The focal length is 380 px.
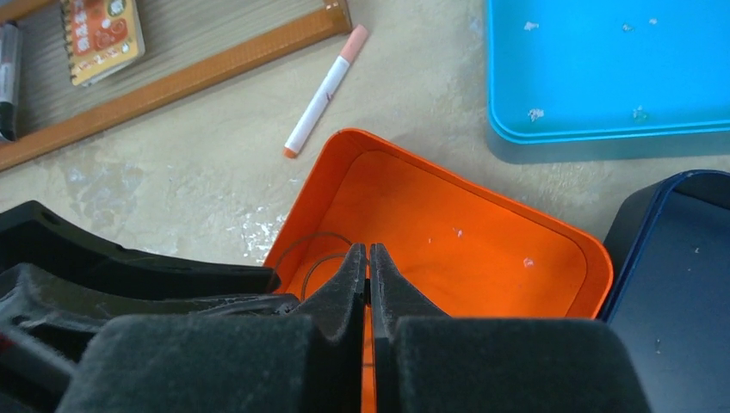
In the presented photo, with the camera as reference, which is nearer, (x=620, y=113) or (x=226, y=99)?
(x=620, y=113)

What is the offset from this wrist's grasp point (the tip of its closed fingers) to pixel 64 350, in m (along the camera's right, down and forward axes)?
(-0.098, 0.029, -0.030)

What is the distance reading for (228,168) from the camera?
13.09 inches

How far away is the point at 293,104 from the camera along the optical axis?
0.321 m

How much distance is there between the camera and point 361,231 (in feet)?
0.948

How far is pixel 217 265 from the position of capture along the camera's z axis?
0.201 m

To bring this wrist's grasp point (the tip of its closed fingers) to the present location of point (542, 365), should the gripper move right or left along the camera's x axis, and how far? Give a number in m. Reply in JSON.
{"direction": "right", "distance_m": 0.016}

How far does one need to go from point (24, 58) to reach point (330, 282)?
0.500 m

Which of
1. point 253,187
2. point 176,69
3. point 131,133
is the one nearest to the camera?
point 253,187

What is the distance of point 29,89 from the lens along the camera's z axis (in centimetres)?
39.0

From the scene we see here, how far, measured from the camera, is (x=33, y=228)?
0.461 ft

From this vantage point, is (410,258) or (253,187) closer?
(410,258)

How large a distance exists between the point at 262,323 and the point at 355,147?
25.0 centimetres

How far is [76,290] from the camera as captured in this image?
0.126 m

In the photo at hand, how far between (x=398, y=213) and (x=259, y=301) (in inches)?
5.24

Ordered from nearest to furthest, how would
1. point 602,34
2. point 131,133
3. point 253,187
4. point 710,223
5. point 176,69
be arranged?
point 710,223
point 602,34
point 253,187
point 176,69
point 131,133

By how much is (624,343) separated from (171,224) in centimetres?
36.7

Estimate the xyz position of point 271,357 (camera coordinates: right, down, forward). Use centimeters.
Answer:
(-0.9, 1.2, 3.2)

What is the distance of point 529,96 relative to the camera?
0.266m

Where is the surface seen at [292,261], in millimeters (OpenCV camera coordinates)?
(-61, 37, 285)

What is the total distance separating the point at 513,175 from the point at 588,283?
0.086 metres

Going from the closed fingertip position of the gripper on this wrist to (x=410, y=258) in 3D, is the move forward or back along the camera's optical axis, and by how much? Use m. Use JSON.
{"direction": "forward", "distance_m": 0.127}

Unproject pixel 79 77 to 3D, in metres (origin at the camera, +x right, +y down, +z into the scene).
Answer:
(-0.282, -0.131, 0.356)

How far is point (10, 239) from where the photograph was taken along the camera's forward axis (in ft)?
0.451

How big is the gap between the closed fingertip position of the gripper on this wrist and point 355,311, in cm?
6.7

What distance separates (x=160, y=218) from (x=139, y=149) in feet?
0.252

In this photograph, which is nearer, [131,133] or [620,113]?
[620,113]
